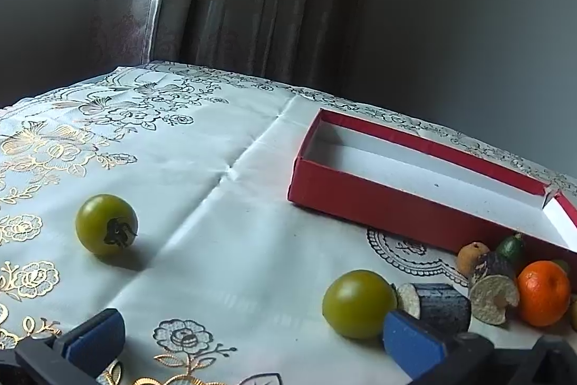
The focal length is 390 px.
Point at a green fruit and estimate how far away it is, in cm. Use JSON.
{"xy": [358, 300], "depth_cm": 16.8}
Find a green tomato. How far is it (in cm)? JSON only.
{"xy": [106, 219], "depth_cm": 18.8}
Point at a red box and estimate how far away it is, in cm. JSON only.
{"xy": [492, 200], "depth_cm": 37.6}
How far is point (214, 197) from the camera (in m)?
0.277
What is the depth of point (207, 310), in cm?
17.9
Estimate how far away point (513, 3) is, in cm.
88.3
